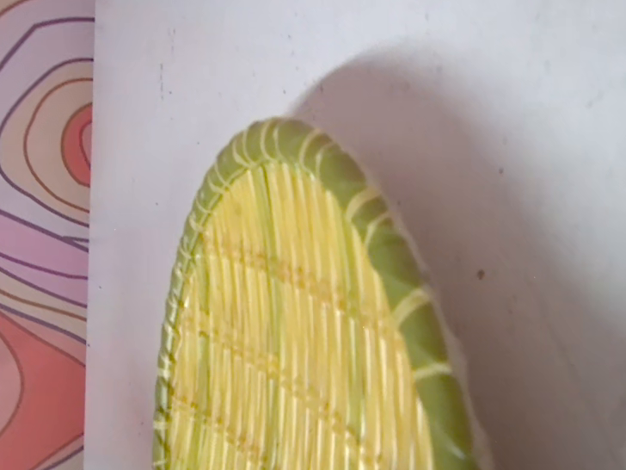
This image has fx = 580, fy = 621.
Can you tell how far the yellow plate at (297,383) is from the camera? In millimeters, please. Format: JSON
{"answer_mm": 140}
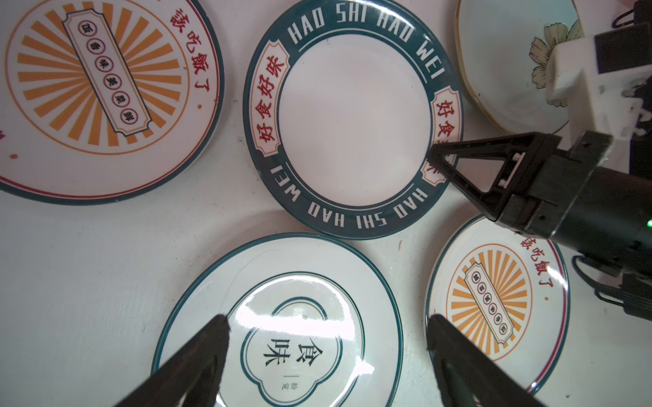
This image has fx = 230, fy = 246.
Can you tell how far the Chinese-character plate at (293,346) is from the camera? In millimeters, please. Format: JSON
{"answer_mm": 198}
